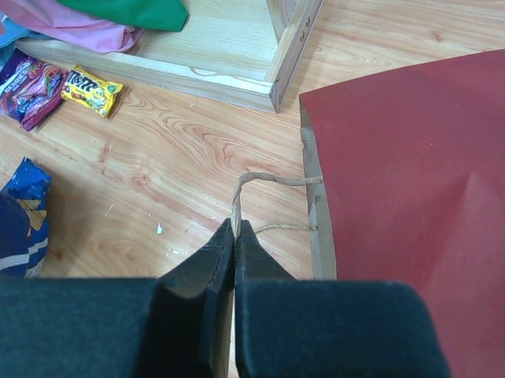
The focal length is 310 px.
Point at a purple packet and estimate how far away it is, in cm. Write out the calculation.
Pixel: (32, 83)
Edges: (15, 120), (42, 61)
Size in the image = √((42 - 15)² + (120 - 61)²) = 65 px
Physical size ≈ 12.3 cm
Depth = focal length · physical size / size in the image = 310 · 12.3 / 65 = 58.7 cm
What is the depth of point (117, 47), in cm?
48.0
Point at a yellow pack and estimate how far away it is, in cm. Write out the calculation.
Pixel: (93, 92)
Edges: (84, 105), (96, 77)
Size in the image = √((96 - 84)² + (105 - 77)²) = 30 px
Physical size ≈ 5.2 cm
Depth = focal length · physical size / size in the image = 310 · 5.2 / 30 = 53.7 cm
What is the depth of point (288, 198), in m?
0.389
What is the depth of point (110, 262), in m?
0.435
